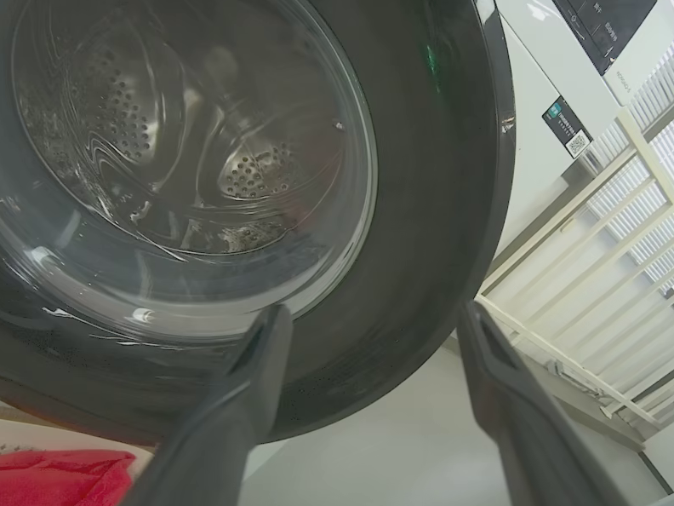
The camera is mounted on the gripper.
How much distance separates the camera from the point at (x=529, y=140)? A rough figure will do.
Estimated at 37 cm.
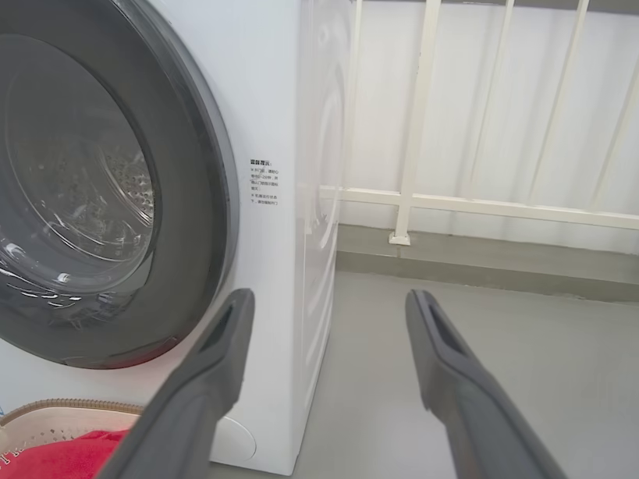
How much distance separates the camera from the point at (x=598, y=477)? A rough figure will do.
Estimated at 60 cm.
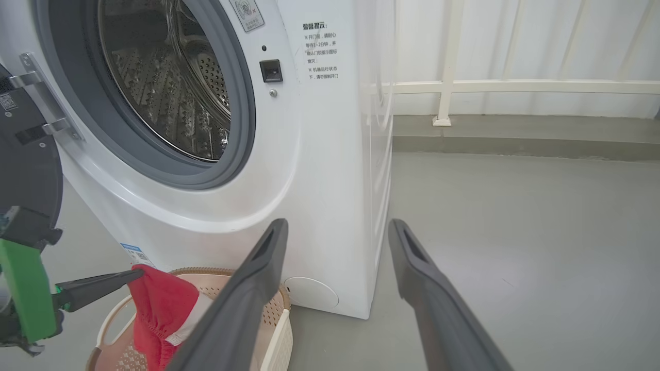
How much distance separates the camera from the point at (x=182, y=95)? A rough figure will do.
Estimated at 60 cm.
